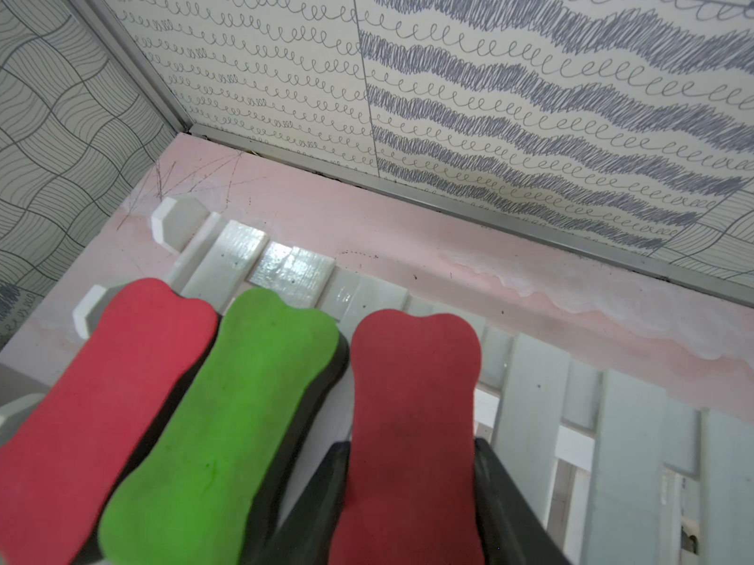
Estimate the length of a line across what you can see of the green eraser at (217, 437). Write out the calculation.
True size ≈ 3.5 cm
Edge pixels: (175, 411), (285, 480)
Size in the image = √((285 − 175)² + (480 − 411)²) = 130 px
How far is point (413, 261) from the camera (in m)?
0.439
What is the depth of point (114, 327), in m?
0.097
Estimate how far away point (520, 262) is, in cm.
43.4
